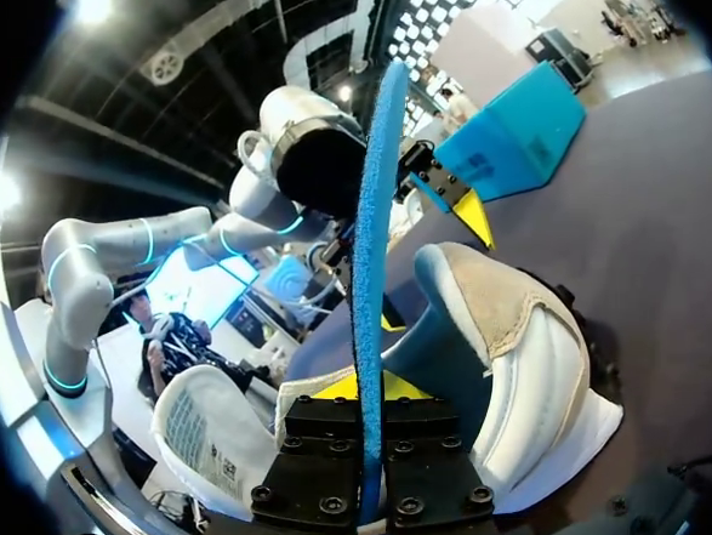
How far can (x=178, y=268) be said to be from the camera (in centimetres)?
157.8

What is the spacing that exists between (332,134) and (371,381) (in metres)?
0.159

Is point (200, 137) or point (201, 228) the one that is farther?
point (200, 137)

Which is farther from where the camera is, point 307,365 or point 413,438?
point 307,365

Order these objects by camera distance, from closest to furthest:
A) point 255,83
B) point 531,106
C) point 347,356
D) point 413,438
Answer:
1. point 413,438
2. point 531,106
3. point 347,356
4. point 255,83

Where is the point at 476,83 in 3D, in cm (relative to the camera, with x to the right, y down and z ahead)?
(257.7, -420.2, 415.7)

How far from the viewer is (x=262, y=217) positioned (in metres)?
0.343

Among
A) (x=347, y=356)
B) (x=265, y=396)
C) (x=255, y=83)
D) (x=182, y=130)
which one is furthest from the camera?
(x=255, y=83)

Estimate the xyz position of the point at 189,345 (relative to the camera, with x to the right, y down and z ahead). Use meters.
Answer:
(-0.961, 0.427, 1.191)

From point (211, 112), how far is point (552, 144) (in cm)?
608.9

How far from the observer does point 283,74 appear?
4.472 m

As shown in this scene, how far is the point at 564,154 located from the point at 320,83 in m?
7.279

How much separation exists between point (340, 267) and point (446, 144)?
33.4cm

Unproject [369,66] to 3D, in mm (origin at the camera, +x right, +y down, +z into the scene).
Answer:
(254, -5737, 5598)

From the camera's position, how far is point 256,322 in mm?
4728

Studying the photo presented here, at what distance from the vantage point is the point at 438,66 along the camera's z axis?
4.511 meters

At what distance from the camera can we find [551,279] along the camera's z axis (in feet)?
0.564

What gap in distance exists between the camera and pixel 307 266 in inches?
124.57

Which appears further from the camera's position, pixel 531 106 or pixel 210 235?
pixel 210 235

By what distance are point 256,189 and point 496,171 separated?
0.367 m

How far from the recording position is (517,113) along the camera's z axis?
269 millimetres

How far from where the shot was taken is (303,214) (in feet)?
1.220

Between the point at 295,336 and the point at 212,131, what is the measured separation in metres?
4.941
